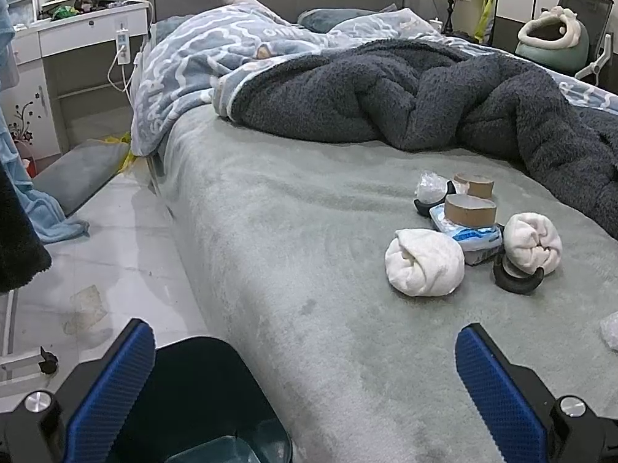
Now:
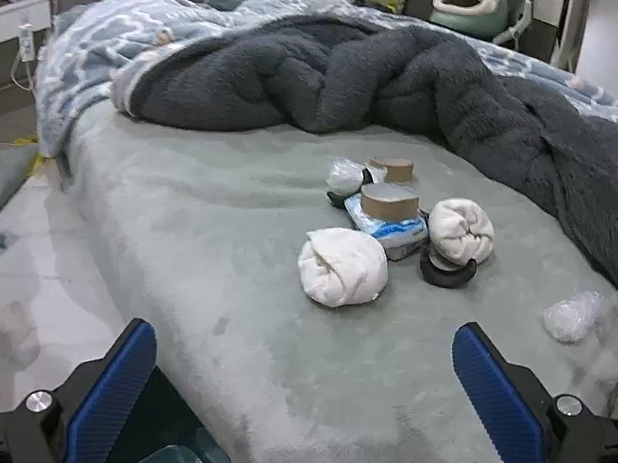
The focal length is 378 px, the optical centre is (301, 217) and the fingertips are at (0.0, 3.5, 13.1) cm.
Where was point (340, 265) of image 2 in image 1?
[424, 258]
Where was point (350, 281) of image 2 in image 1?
[431, 273]
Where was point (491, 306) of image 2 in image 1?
[555, 314]
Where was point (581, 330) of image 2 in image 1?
out of view
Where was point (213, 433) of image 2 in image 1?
[282, 413]
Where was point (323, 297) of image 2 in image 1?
[405, 286]
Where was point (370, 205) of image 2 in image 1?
[453, 212]
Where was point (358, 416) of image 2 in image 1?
[425, 395]
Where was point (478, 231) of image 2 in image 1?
[547, 244]
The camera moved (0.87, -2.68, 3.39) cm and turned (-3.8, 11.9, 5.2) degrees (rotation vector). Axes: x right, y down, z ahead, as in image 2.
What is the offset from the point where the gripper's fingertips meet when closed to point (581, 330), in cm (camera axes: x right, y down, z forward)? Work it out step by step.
Match in image 1: out of view, so can't triangulate
Depth by eye ≈ 23.0 cm
Right of the camera ≈ 22.3 cm
Down from the camera ≈ 9.0 cm
Offset = (right, down, depth) − fingertips = (22.3, 9.0, 23.0) − (0.0, 3.5, 13.1) = (22.3, 5.5, 9.9) cm
If I closed now, would that point be between the fingertips? no
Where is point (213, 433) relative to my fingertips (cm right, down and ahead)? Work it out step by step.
Match in image 1: (282, 413)
Lens distortion: too large to triangulate
Depth by eye ≈ 28.4 cm
Right of the camera ≈ -7.7 cm
Down from the camera ≈ 18.8 cm
Offset = (right, down, depth) − fingertips = (-7.7, 18.8, 28.4) − (0.0, 3.5, 13.1) = (-7.7, 15.3, 15.3) cm
If I closed now, would that point be between the fingertips? no
